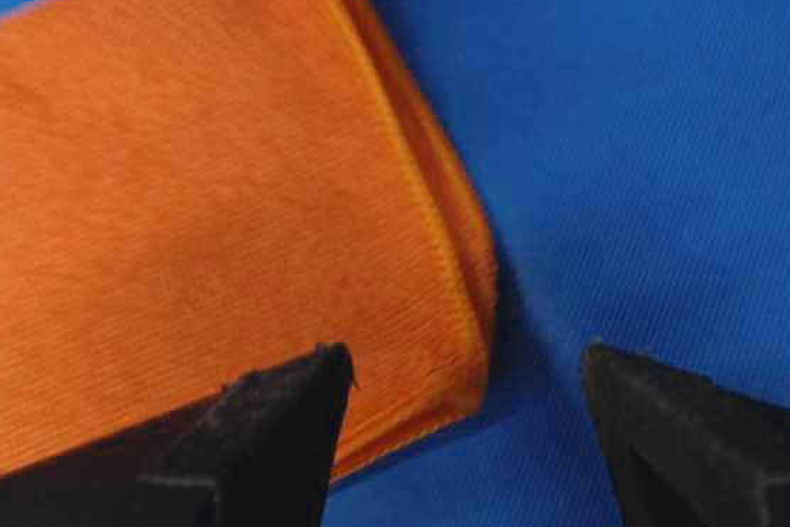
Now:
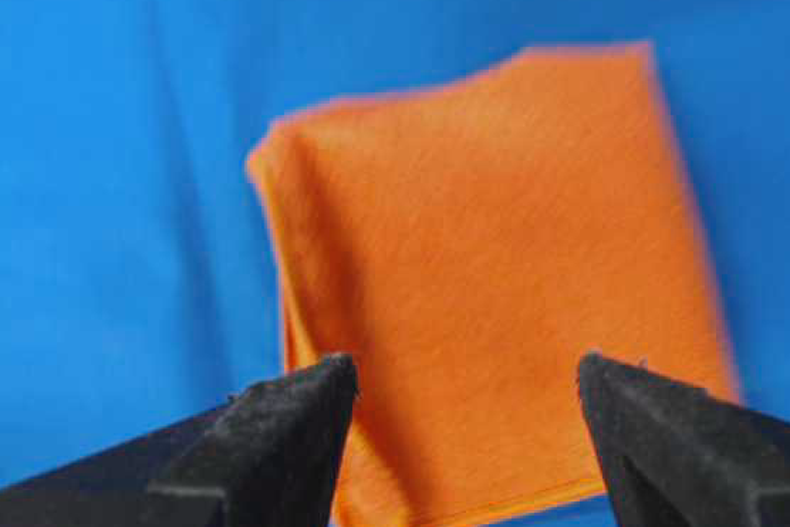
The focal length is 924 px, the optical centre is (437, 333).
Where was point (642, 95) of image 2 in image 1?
out of view
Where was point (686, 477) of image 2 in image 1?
on the gripper
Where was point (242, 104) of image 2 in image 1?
out of view
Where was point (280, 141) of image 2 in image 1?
out of view
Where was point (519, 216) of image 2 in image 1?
out of view
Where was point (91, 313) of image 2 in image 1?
out of view
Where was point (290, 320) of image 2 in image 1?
out of view
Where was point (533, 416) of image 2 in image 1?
out of view
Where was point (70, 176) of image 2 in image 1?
out of view
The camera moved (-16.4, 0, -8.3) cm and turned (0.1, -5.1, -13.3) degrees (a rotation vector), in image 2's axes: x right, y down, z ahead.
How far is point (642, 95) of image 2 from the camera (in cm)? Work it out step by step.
Match in image 1: out of view, so can't triangulate
Depth: about 31.7 cm
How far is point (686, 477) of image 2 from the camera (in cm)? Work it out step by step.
Match in image 1: it moves with the camera, so can't triangulate
Depth: about 10.3 cm
